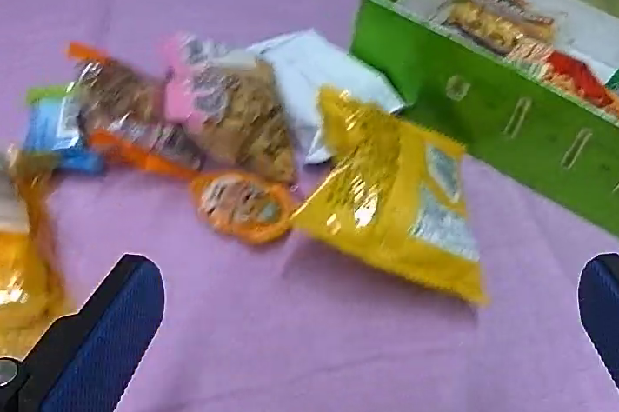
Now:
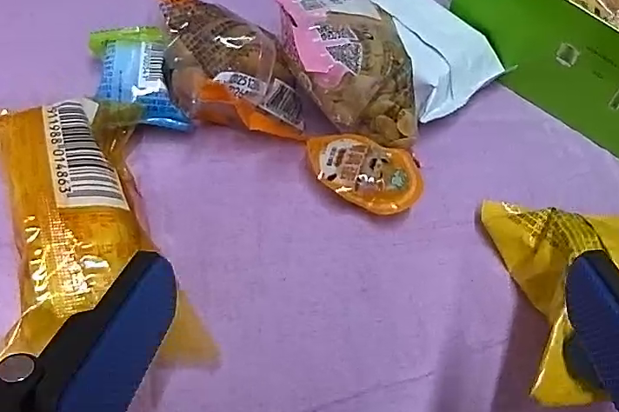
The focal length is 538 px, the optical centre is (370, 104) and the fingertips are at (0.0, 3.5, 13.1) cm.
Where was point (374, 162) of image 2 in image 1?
[248, 197]
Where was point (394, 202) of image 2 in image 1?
[265, 231]
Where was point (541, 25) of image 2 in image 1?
[431, 62]
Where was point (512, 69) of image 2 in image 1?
[411, 105]
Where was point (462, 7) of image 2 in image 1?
[361, 50]
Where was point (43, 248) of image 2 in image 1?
out of view
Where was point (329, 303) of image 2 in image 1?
[200, 317]
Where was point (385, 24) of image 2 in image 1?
[261, 74]
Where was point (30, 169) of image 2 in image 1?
out of view
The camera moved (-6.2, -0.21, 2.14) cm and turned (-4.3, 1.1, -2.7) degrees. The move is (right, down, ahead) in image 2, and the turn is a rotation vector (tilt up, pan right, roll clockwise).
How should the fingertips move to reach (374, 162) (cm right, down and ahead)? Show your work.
In image 1: (248, 197)
Lens distortion: small
With the camera's turn undone = (248, 197) rotated by (4.3, -1.1, 2.7) degrees = (235, 150)
Parallax in x = 235 - 374 = -139 px
Pixels from centre = 235 - 370 = -135 px
Depth = (focal length × move right - pixels from centre × move ahead) / parallax = (538 × (-6.2) - (-135) × 2.14) / (-139) = (-3335.6 - (-288.9)) / (-139) = -3046.7 / (-139) = 21.9 cm
Right of the camera = (x - centre x) × depth / focal length = (374 - 370) × 21.9 / 538 = 0.2 cm
Down from the camera = (y - centre y) × depth / focal length = (162 - 104) × 21.9 / 538 = 2.4 cm
Offset = (right, down, depth) - fingertips = (0.2, 2.4, 21.9) - (0.0, 3.5, 13.1) = (0.2, -1.1, 8.8) cm
Between the fingers? no
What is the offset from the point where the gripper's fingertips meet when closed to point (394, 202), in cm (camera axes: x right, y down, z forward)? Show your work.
In image 1: (265, 231)
Lens distortion: small
With the camera's turn undone = (265, 231) rotated by (4.3, -1.1, 2.7) degrees = (251, 184)
Parallax in x = 251 - 394 = -143 px
Pixels from centre = 251 - 370 = -119 px
Depth = (focal length × move right - pixels from centre × move ahead) / parallax = (538 × (-6.2) - (-119) × 2.14) / (-143) = (-3335.6 - (-254.66)) / (-143) = -3080.94 / (-143) = 21.5 cm
Right of the camera = (x - centre x) × depth / focal length = (394 - 370) × 21.5 / 538 = 1.0 cm
Down from the camera = (y - centre y) × depth / focal length = (202 - 104) × 21.5 / 538 = 3.9 cm
Offset = (right, down, depth) - fingertips = (1.0, 3.9, 21.5) - (0.0, 3.5, 13.1) = (1.0, 0.4, 8.4) cm
Between the fingers? no
